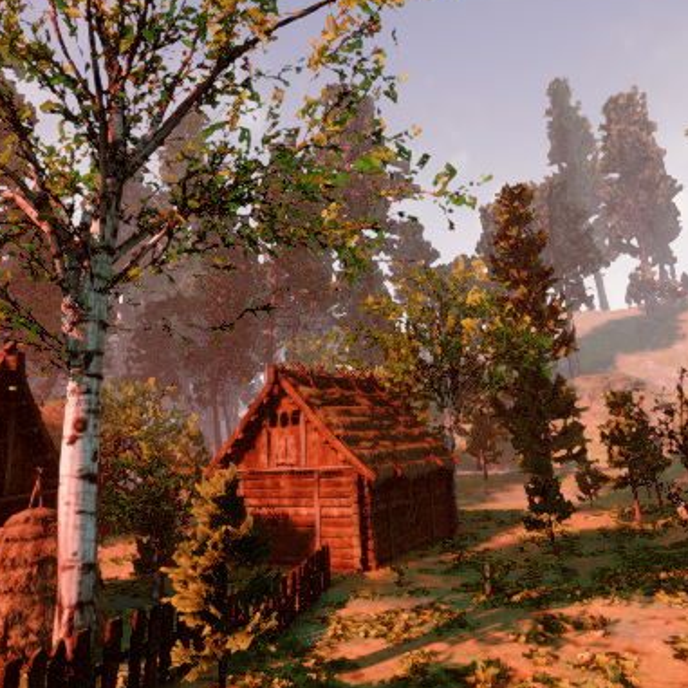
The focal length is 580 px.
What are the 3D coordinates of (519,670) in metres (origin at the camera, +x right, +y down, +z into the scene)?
(3.59, 6.55, 12.16)

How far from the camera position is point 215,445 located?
234 feet

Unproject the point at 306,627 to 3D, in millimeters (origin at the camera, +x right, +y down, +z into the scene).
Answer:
(-937, 7410, 16149)

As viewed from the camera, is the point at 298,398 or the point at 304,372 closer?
the point at 298,398

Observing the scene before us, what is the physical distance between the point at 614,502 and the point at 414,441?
962 inches

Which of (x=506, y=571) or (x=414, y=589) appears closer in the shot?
(x=414, y=589)

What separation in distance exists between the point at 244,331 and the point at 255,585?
6489 cm

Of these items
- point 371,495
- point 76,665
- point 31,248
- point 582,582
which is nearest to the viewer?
point 76,665

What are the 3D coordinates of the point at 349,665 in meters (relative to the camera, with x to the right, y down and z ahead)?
(0.17, 6.79, 13.05)

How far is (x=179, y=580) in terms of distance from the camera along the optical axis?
1012 centimetres

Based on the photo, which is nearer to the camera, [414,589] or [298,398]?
[414,589]

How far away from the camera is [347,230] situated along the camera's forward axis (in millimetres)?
11759

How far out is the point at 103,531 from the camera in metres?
34.9

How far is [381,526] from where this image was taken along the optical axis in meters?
23.5

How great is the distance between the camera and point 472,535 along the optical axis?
88.8 ft

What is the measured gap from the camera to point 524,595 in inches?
678

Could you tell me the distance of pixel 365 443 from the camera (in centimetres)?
2392

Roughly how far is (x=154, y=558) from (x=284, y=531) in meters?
5.14

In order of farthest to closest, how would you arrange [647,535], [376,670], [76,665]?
[647,535], [376,670], [76,665]

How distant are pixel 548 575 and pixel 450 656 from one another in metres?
7.58

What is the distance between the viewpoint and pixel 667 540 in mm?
22866

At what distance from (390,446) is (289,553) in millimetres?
5892

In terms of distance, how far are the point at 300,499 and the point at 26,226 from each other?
15287 mm
